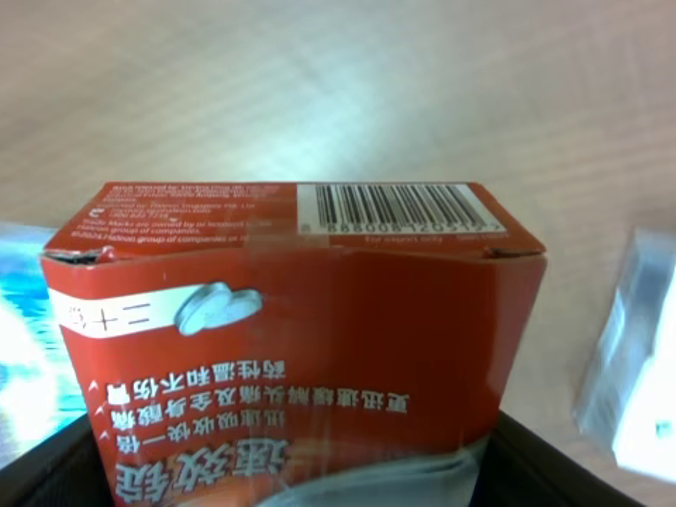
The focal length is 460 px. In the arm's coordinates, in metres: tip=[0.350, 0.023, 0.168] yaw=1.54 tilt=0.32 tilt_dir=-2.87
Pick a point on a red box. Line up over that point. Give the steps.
Red box: at (292, 316)
Spot straight below the gripper: (289, 419)
Offset right in the picture: about 0.002 m
Offset up in the picture: about 0.029 m
Picture right, in the arm's axes = (cos(yaw), sin(yaw)) = (cos(1.54), sin(1.54)) = (0.031, 1.000)
Picture up, in the arm's axes = (-sin(yaw), cos(yaw)) = (-1.000, 0.031)
Move = offset right * picture right + offset up * picture up = 0.002 * (0.031, 1.000) + 0.029 * (-1.000, 0.031) = (-0.029, 0.003) m
Goal = tip + move = (0.350, 0.023) + (-0.029, 0.003) = (0.321, 0.026) m
Distance to move = sqrt((-0.029)^2 + 0.003^2) = 0.029 m
Already lined up (within 0.02 m)? 0.029 >= 0.02, so no
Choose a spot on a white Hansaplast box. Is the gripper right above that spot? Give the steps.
White Hansaplast box: at (662, 400)
Spot straight below the gripper: (289, 419)
Offset right in the picture: about 0.170 m
Offset up in the picture: about -0.053 m (measured in the arm's xy plane; from this camera angle, the point appears above the landing spot)
Picture right, in the arm's axes = (cos(yaw), sin(yaw)) = (cos(1.54), sin(1.54)) = (0.031, 1.000)
Picture up, in the arm's axes = (-sin(yaw), cos(yaw)) = (-1.000, 0.031)
Move = offset right * picture right + offset up * picture up = 0.170 * (0.031, 1.000) + (-0.053) * (-1.000, 0.031) = (0.058, 0.168) m
Goal = tip + move = (0.350, 0.023) + (0.058, 0.168) = (0.408, 0.191) m
Distance to move = sqrt(0.058^2 + 0.168^2) = 0.178 m
Lined up (within 0.02 m)? 0.178 >= 0.02, so no
